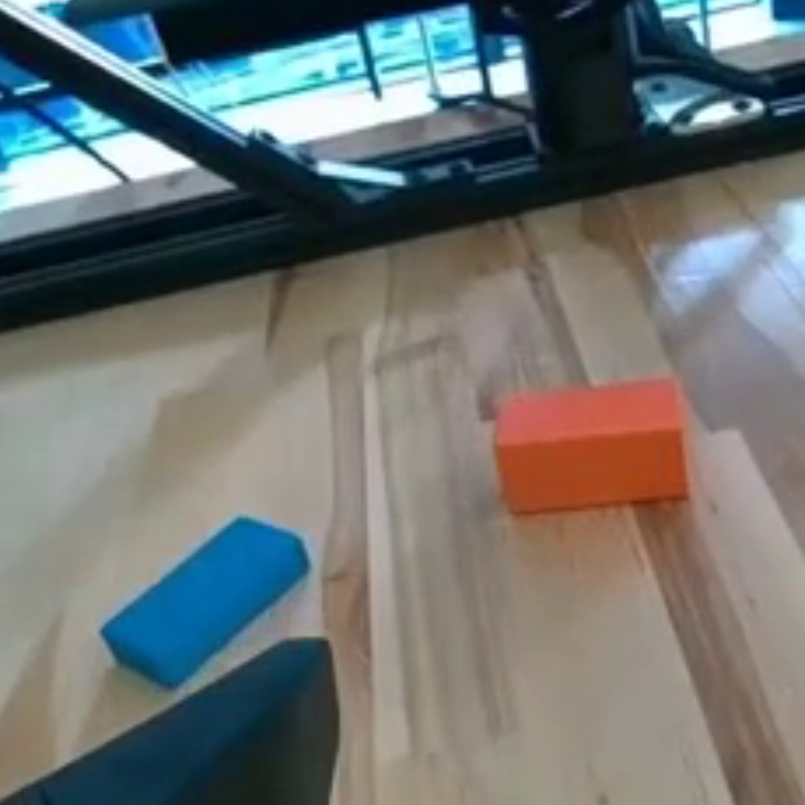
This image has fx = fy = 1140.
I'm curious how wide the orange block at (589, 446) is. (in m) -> The width across the orange block at (589, 446) works out to 0.037 m.
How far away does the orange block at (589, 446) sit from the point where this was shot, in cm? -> From the viewpoint of this photo, the orange block at (589, 446) is 36.1 cm away.
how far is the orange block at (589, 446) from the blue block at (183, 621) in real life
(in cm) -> The vector from the blue block at (183, 621) to the orange block at (589, 446) has a length of 13.5 cm.
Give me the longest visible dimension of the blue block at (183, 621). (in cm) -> The physical length of the blue block at (183, 621) comes to roughly 6.2 cm.
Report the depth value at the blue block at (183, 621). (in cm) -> Seen from the camera, the blue block at (183, 621) lies at a depth of 34.2 cm.
